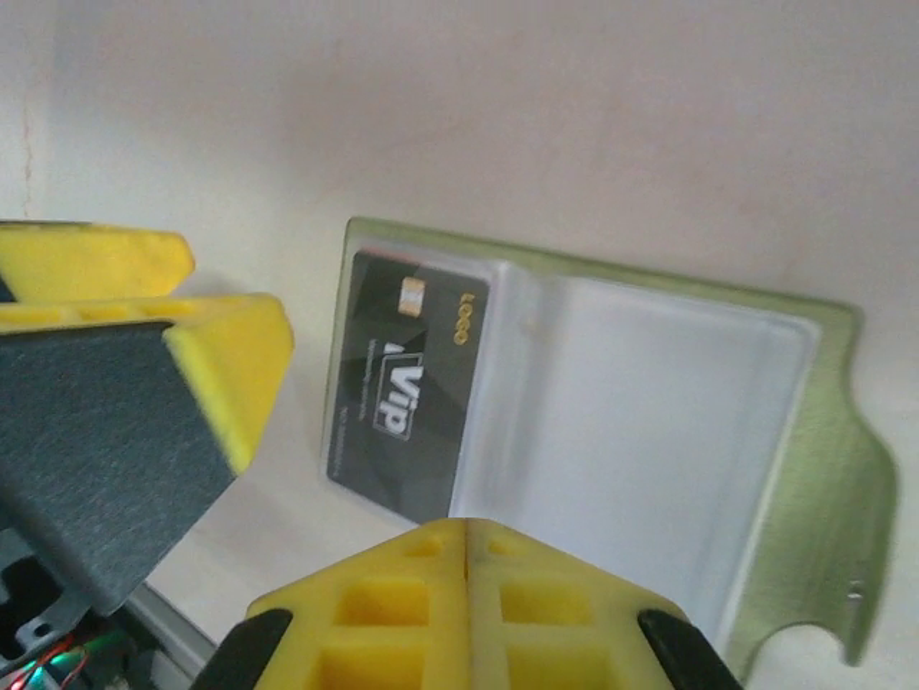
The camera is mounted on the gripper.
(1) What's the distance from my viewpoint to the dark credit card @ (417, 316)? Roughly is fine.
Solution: 18 centimeters
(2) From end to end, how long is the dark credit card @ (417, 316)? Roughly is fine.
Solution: 8 centimeters
